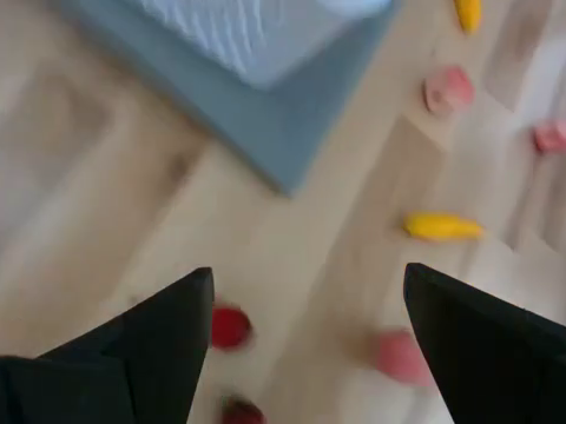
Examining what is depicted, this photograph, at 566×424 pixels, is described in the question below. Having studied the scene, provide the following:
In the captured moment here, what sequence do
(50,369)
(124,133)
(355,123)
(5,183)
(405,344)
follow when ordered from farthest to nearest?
(355,123)
(405,344)
(124,133)
(5,183)
(50,369)

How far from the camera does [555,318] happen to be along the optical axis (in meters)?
0.30

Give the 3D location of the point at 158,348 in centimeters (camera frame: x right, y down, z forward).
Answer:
(-2.3, 2.5, 6.8)

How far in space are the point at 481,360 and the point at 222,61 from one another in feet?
0.59

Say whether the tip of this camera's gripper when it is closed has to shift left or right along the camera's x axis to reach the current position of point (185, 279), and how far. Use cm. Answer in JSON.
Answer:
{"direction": "left", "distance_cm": 3.2}

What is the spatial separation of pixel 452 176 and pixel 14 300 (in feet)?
0.87

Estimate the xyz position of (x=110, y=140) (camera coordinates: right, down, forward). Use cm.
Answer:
(-8.1, -3.3, 17.7)

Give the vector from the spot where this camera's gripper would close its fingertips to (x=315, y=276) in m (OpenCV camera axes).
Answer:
(0.011, 0.016, 0.104)

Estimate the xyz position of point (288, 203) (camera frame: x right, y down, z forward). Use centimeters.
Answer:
(0.3, -0.5, 21.3)

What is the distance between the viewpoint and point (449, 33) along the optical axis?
0.29 m

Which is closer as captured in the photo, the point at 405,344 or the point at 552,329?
the point at 552,329

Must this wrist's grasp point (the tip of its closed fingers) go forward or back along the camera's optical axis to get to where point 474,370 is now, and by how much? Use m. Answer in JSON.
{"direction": "back", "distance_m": 0.034}

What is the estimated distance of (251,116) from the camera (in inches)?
8.04

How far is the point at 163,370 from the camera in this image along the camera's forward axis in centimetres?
7.0

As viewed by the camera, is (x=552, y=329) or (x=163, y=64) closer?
(x=552, y=329)

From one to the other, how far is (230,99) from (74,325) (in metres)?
0.13

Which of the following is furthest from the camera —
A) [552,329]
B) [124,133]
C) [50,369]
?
[124,133]

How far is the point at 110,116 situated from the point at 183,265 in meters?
0.08

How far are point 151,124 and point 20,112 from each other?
55 mm

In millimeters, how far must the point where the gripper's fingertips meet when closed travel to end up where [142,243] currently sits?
99

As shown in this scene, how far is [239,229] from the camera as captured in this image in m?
0.20

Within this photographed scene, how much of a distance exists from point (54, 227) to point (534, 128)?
1.119ft

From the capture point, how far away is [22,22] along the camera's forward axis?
0.17 m

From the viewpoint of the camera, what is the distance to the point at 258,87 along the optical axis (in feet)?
0.69

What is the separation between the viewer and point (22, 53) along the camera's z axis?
0.542 feet

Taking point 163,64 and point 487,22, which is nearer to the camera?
point 163,64

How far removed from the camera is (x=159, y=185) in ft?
0.60
